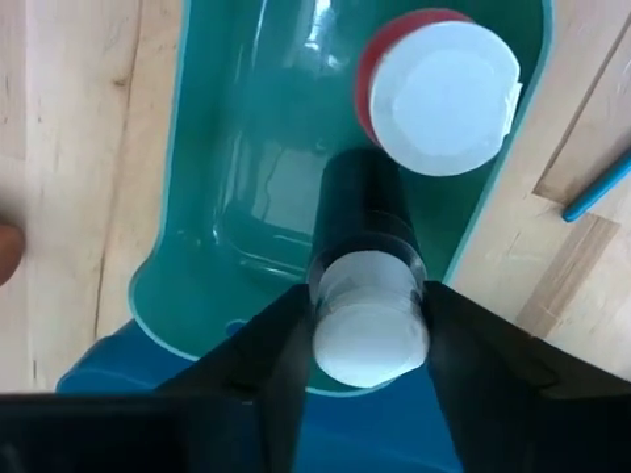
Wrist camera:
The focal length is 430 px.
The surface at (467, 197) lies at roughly 0.134m from the camera.
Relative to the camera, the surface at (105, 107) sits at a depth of 0.187m.
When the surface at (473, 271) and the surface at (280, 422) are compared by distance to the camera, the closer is the surface at (280, 422).
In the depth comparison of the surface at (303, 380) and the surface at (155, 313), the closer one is the surface at (303, 380).
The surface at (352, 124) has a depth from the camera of 0.175m.
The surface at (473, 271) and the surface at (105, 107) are 0.180m apart.
